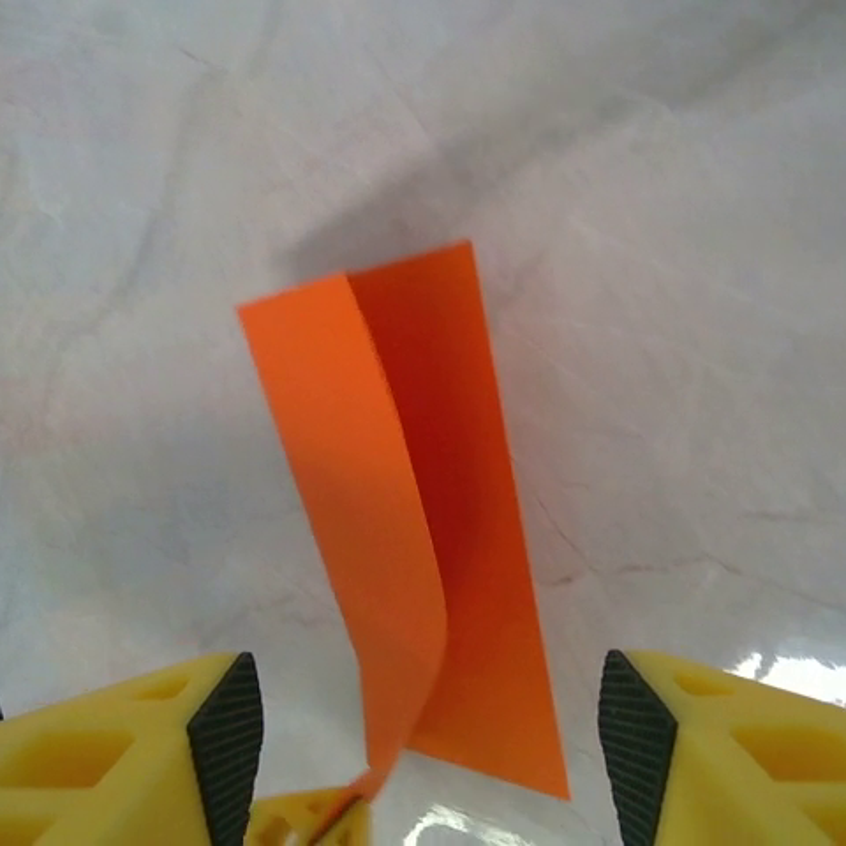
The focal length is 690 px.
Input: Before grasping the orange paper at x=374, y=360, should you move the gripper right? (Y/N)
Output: N
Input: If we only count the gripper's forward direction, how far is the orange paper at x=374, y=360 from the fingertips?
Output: About 157 millimeters
